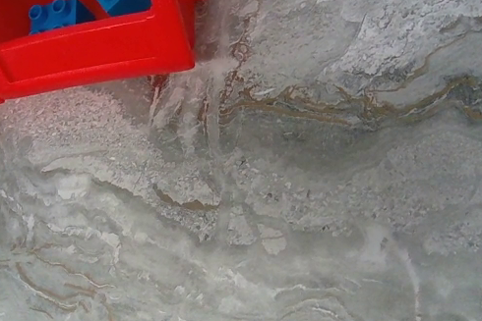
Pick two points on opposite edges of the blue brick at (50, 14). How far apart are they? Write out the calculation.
Actual span ≈ 3.2 cm
Opposite edges: (31, 19), (85, 7)
Span in pixels = √((85 - 31)² + (19 - 7)²) = 55 px
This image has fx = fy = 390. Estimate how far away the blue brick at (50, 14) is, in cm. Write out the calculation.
Depth = focal length · actual span / span in pixels = 390 · 3.2 / 55 = 22.7 cm
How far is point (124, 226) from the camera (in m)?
0.215
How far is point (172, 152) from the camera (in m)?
0.211
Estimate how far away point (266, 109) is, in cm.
19.6
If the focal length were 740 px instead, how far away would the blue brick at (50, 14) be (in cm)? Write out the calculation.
Depth = focal length · actual span / span in pixels = 740 · 3.2 / 55 = 43.1 cm
